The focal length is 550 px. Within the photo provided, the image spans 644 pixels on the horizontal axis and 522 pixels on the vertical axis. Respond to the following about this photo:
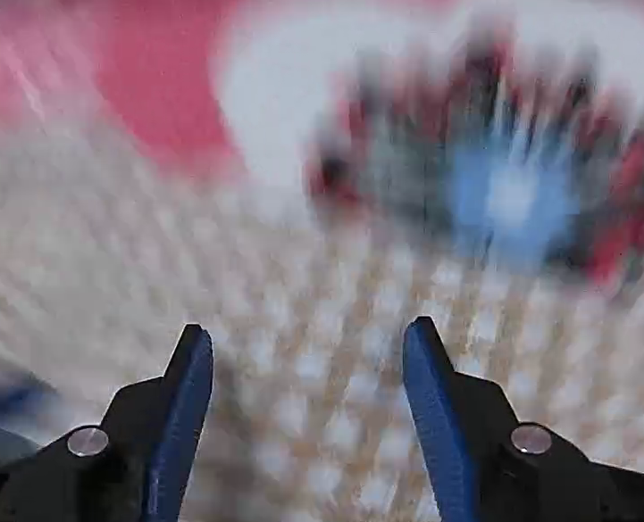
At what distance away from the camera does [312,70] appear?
180mm

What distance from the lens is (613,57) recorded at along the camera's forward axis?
0.519 feet

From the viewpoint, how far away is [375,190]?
0.154 meters

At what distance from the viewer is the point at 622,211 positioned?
0.134m

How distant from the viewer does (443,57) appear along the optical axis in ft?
0.562

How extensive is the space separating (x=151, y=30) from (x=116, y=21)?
2.5cm

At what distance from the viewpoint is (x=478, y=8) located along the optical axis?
0.178m

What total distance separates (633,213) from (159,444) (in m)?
0.128

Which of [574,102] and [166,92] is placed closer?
[574,102]

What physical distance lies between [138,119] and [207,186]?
0.048 meters

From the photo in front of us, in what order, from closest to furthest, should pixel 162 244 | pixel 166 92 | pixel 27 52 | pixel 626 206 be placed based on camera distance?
pixel 626 206 < pixel 162 244 < pixel 166 92 < pixel 27 52

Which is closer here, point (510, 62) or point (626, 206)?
point (626, 206)

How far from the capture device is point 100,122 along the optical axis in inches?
7.55

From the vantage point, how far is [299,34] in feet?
0.622

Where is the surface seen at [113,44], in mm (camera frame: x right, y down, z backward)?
(-89, -92, -213)

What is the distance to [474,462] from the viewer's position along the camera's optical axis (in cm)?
8.0

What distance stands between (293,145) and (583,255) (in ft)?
0.299

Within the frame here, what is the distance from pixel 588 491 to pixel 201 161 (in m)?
0.144

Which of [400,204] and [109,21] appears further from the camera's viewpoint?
[109,21]

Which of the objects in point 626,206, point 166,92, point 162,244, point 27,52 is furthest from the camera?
point 27,52

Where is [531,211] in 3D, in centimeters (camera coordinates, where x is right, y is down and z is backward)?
(5.6, -1.3, -14.1)

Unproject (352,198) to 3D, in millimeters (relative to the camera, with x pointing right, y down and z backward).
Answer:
(8, -17, -154)

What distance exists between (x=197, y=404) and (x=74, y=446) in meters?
0.030
